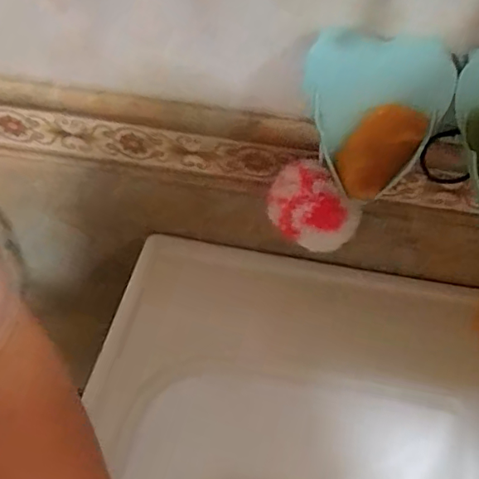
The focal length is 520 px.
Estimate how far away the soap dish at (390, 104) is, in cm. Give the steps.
Opposite edges: (366, 34), (366, 200)
Actual span ≈ 12.5 cm
Span in the image = 200 - 34 = 166 px
Distance from the camera = focal length · actual span / span in the image = 520 · 12.5 / 166 = 39.2 cm
